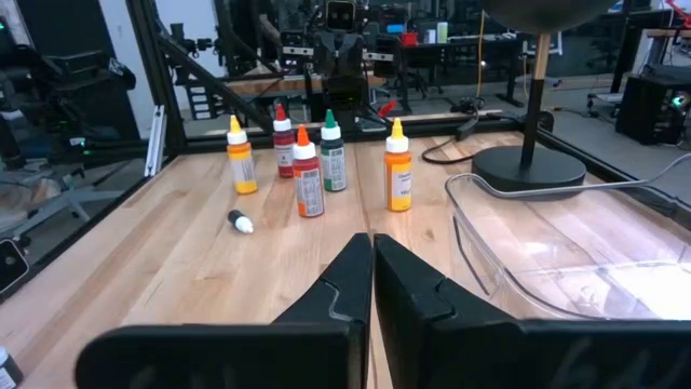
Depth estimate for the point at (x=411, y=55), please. 166.2 inches
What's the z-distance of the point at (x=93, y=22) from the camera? 116.8 inches
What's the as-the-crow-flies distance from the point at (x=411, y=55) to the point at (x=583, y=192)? 162.5 inches
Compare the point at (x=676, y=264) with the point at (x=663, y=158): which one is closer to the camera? the point at (x=676, y=264)
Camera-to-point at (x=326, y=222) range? 18.0 inches
